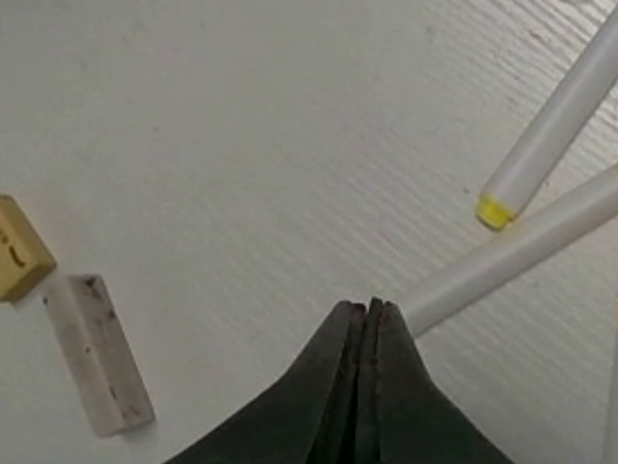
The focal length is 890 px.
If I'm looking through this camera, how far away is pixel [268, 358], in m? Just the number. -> 0.296
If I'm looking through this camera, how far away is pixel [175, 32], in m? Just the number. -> 0.313
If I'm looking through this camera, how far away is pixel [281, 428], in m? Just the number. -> 0.093
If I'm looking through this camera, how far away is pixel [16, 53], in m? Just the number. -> 0.336
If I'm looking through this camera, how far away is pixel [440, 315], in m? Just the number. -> 0.273
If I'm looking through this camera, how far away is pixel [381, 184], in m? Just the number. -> 0.284
